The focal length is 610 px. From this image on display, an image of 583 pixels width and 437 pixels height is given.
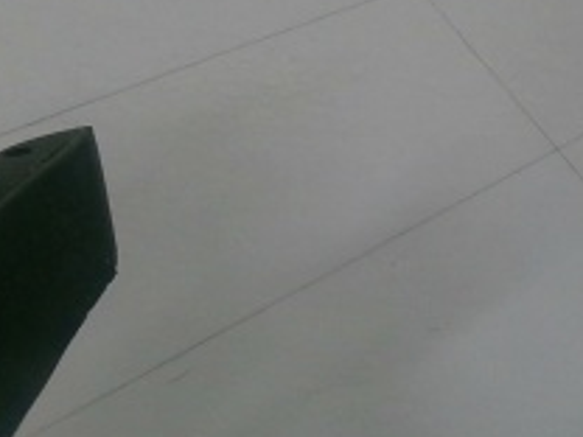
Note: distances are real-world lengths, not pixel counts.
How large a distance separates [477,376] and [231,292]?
0.251ft

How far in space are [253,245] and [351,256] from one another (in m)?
0.030

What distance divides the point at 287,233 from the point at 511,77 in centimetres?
10.9

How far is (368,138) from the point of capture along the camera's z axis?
0.690 feet

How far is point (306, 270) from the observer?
188 mm

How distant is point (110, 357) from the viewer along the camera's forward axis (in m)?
0.175

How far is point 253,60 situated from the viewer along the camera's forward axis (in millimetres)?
224

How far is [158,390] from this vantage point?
171mm

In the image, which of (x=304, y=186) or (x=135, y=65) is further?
(x=135, y=65)

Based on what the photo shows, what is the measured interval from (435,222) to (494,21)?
0.099m

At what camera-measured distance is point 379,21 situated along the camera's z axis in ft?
0.773

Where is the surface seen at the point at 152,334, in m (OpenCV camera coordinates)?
(-0.038, 0.032, 0.178)

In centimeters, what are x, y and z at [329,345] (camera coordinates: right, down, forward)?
(1.1, 3.7, 17.7)

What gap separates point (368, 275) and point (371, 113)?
0.062 metres

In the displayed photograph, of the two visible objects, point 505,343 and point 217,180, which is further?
point 217,180

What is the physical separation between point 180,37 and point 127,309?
0.104m

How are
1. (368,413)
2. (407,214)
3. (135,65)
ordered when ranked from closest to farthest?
(368,413), (407,214), (135,65)

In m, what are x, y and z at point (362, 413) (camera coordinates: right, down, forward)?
(0.020, 0.054, 0.169)

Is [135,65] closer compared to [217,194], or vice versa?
[217,194]

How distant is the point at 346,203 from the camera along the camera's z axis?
19.8cm

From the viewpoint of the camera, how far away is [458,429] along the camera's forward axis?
6.55 inches

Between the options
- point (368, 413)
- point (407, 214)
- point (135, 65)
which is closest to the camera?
point (368, 413)

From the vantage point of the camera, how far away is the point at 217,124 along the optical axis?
211 mm
